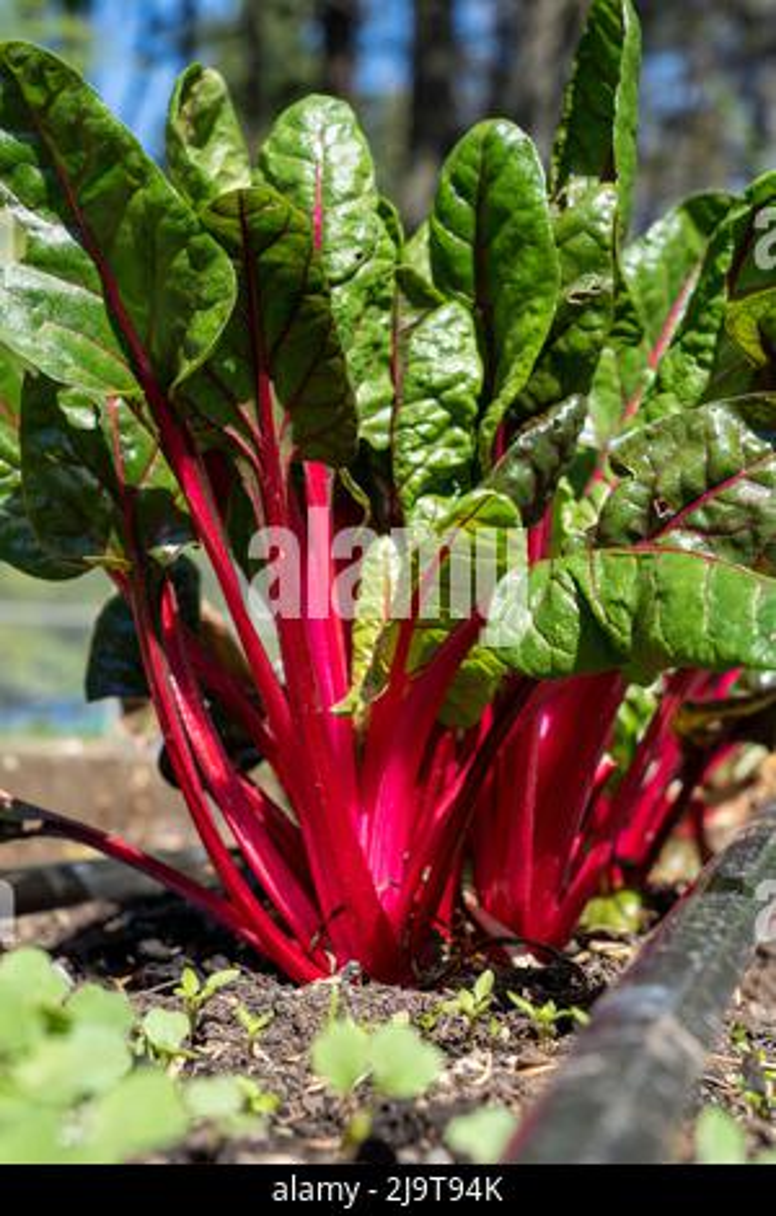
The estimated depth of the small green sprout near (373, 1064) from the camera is 555 millimetres.
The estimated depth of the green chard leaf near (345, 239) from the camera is 764 millimetres.
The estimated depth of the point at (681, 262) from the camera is 919 millimetres.
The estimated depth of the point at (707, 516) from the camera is 683 millimetres.
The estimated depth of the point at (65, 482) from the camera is 760 millimetres.
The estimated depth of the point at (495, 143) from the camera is 748 millimetres.
